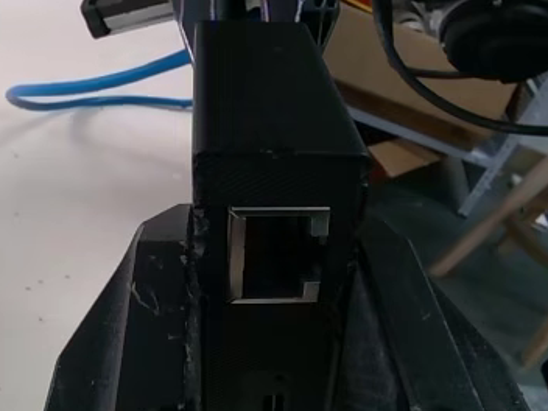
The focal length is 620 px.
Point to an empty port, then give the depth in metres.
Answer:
(276, 252), 0.076 metres

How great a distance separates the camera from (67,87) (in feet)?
1.070

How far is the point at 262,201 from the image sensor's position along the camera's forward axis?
7.1 cm

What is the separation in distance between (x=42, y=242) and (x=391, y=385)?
8.45 inches

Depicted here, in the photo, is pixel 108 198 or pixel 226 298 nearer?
pixel 226 298

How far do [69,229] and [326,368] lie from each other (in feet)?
0.667

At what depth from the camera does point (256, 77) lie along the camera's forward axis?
84 millimetres

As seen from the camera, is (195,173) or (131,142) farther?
(131,142)

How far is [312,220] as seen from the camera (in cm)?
7.3

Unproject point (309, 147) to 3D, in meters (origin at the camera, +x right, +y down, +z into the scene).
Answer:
(0.004, -0.007, 0.071)

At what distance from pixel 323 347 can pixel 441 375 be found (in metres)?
0.019

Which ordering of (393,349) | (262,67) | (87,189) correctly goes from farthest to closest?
1. (87,189)
2. (262,67)
3. (393,349)

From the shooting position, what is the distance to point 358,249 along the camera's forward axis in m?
0.079

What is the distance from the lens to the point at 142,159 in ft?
1.040

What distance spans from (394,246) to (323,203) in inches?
0.53

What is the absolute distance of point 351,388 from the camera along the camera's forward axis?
78 millimetres

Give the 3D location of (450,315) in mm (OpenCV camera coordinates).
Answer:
(19, 12, 71)

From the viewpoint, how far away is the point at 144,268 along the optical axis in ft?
0.241
